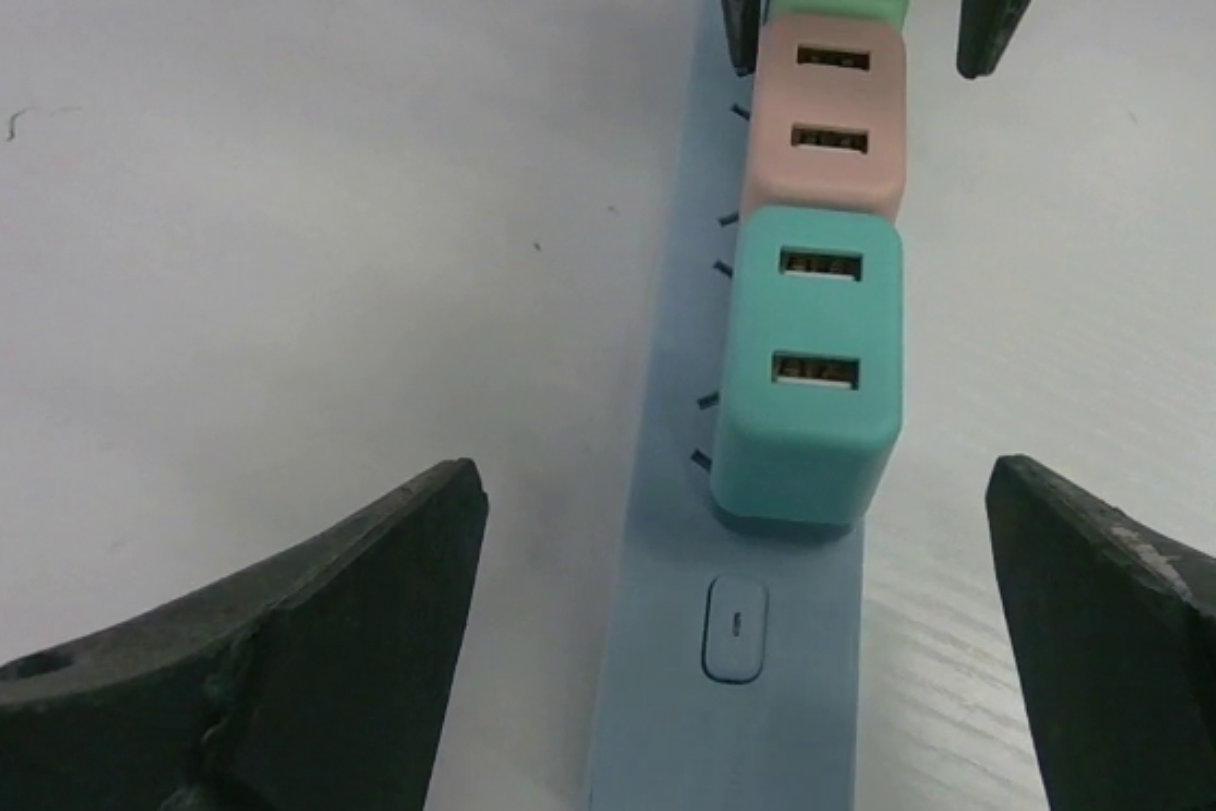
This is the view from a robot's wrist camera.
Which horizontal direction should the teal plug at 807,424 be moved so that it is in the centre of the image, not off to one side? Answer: Left.
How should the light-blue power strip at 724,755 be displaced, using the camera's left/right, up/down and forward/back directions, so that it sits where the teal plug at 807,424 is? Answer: 1.2 centimeters right, 5.5 centimeters up and 2.1 centimeters back.
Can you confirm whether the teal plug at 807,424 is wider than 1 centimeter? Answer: Yes.
